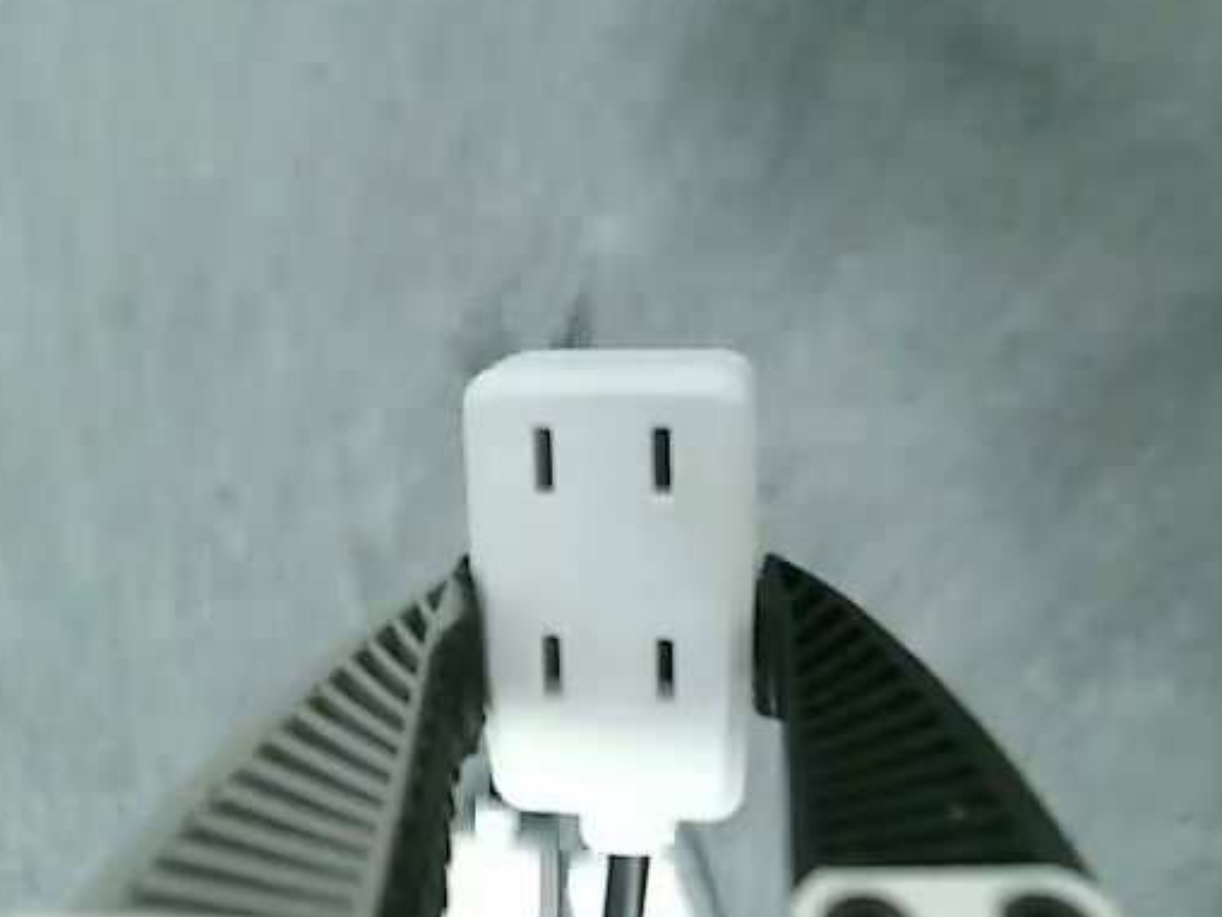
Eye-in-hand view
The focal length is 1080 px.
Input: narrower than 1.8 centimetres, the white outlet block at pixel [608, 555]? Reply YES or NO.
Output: NO
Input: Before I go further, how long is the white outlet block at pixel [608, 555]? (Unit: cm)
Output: Probably 5.9 centimetres.
